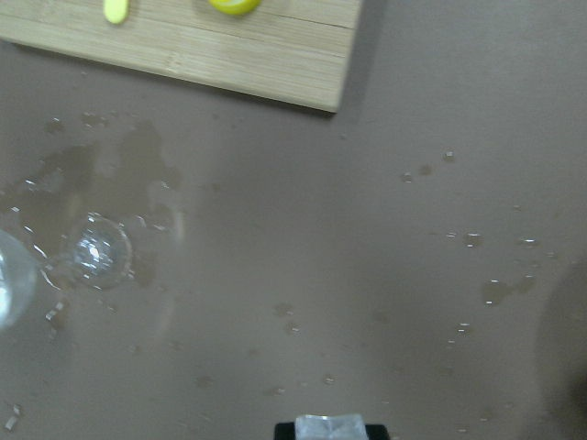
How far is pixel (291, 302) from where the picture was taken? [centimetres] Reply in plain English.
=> From the viewpoint of this photo, pixel (291, 302) is 37.3 cm away.
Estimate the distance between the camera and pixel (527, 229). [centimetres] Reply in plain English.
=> Looking through the camera, pixel (527, 229) is about 33.4 cm away.
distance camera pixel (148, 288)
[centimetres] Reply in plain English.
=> Seen from the camera, pixel (148, 288) lies at a depth of 39.7 cm.
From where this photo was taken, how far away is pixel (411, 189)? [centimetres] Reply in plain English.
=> In camera coordinates, pixel (411, 189) has a depth of 34.9 cm.
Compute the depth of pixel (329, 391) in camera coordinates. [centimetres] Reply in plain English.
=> From the lens, pixel (329, 391) is about 37.1 cm away.
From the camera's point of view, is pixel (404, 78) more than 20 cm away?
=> Yes.
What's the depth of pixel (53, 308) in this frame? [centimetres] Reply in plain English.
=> The camera's distance to pixel (53, 308) comes out to 41.6 cm.
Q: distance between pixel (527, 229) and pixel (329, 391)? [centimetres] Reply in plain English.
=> The real-world distance between pixel (527, 229) and pixel (329, 391) is approximately 21.3 cm.
